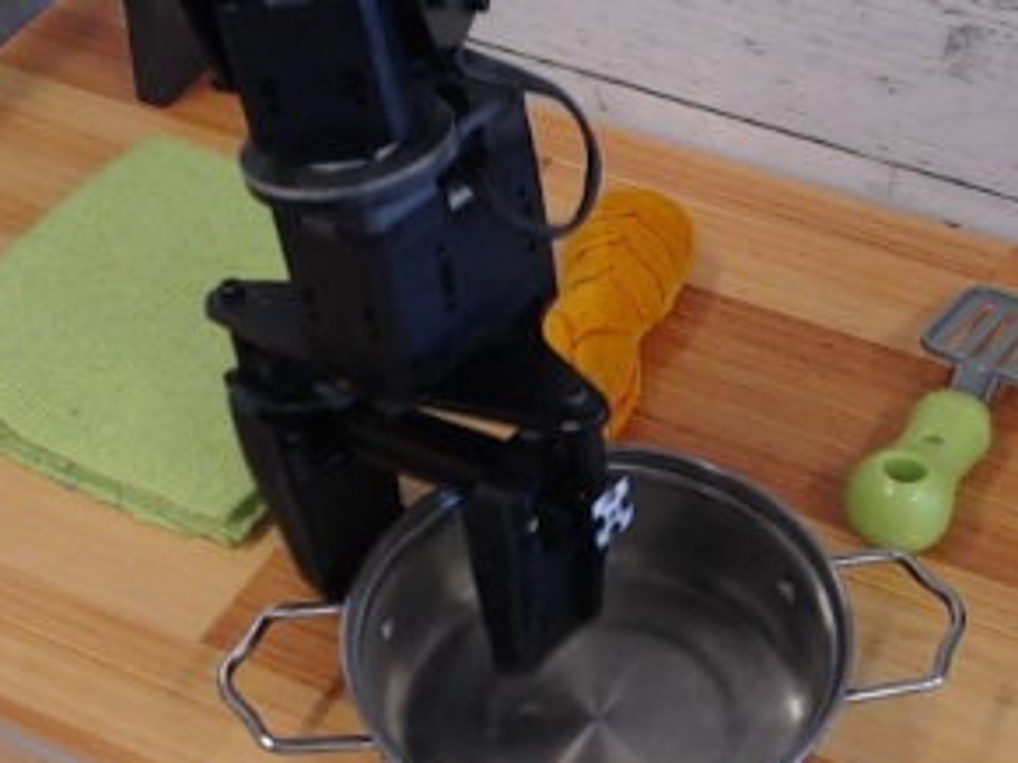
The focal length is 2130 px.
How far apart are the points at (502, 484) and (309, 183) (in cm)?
6.6
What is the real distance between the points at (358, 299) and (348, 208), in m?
0.020
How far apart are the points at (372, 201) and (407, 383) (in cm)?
3.8
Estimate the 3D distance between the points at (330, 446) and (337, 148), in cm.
8.7
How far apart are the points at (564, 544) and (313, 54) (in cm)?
10.4
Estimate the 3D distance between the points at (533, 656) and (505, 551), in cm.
2.9
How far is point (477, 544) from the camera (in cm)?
40.7
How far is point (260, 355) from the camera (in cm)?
43.9
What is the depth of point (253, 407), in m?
0.433
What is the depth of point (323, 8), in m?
0.363
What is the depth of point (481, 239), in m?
0.405
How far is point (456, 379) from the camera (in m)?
0.399
